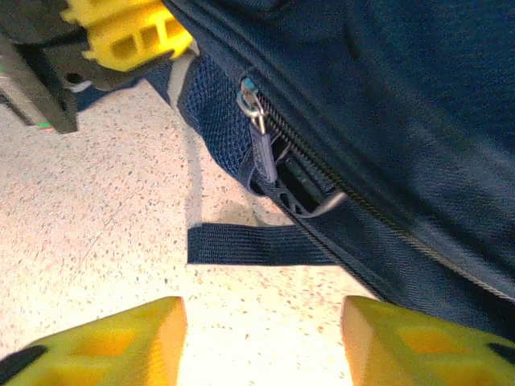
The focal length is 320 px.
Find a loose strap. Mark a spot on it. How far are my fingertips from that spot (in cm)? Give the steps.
Where the fingertips would meet: pixel (263, 313), depth ≈ 9.3 cm
Loose strap: pixel (258, 244), depth ≈ 20.2 cm
Ahead = object depth − fingertip depth = 20.2 − 9.3 = 10.9 cm
Right of the fingertips ≈ -0.1 cm
Down from the fingertips ≈ -0.4 cm
Total distance = √(ahead² + right² + down²) = √(10.9² + (-0.1)² + (-0.4)²) = 10.9 cm
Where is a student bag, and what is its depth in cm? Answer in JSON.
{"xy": [386, 104], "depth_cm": 8.5}
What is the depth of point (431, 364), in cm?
5.7
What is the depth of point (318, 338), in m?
0.177
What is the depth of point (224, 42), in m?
0.113
